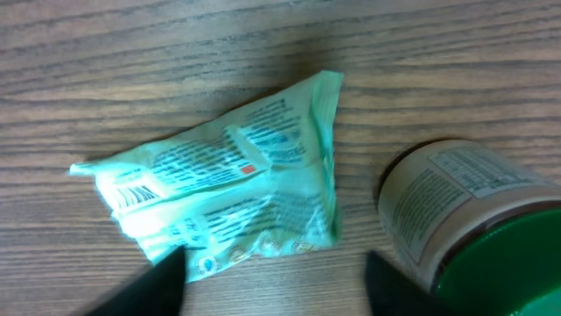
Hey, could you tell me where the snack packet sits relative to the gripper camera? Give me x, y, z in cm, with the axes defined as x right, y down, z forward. -2.5, 1.4, 12.4
